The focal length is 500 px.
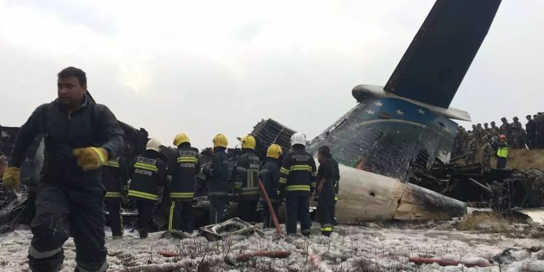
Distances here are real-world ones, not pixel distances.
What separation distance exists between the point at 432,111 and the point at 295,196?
5495mm

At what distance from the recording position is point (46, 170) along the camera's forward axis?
3.57m

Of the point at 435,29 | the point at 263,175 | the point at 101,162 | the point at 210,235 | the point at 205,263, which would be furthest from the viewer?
the point at 435,29

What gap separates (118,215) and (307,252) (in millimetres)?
3628

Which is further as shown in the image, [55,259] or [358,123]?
[358,123]

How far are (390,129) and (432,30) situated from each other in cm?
232

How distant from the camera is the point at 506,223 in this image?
9012 mm

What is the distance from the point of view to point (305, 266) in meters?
4.79

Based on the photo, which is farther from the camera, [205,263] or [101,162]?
[205,263]

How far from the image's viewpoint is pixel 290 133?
1211cm

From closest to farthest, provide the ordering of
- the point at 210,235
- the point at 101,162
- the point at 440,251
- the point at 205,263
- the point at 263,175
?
the point at 101,162, the point at 205,263, the point at 440,251, the point at 210,235, the point at 263,175

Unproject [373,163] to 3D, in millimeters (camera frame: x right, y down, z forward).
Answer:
(2074, 567, 10289)

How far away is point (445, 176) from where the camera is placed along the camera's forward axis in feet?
39.9

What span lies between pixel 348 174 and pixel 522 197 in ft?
13.7

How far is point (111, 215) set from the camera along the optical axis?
7715mm

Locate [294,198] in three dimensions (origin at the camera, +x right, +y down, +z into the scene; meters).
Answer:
(0.35, 0.97, 7.83)

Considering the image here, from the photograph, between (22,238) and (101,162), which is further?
(22,238)

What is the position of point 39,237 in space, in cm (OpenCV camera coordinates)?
(-149, 65, 323)

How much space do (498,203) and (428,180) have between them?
155 centimetres

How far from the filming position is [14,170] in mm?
3804

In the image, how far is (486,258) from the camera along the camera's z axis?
513 cm

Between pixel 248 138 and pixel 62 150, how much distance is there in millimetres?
5760

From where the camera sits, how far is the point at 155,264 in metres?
4.50
